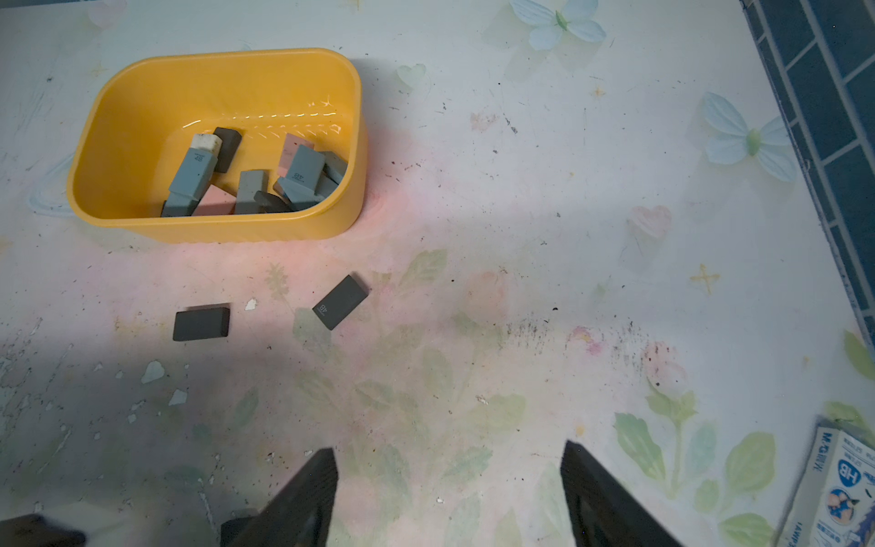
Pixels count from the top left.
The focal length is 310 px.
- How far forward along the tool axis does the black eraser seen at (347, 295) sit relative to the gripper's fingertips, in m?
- 0.185 m.
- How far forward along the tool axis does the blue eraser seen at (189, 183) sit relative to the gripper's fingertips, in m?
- 0.237 m.
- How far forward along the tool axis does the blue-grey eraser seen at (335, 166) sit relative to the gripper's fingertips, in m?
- 0.254 m.
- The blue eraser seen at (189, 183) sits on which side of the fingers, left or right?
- Left.
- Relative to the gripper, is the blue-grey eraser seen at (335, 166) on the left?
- Yes.
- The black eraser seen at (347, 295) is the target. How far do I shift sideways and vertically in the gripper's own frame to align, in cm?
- Left 8.7 cm and down 4.8 cm.
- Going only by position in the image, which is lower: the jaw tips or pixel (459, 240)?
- The jaw tips.
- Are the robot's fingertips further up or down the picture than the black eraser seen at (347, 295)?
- Down.
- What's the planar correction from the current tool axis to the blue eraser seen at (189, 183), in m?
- Left 0.242 m and up 0.036 m.
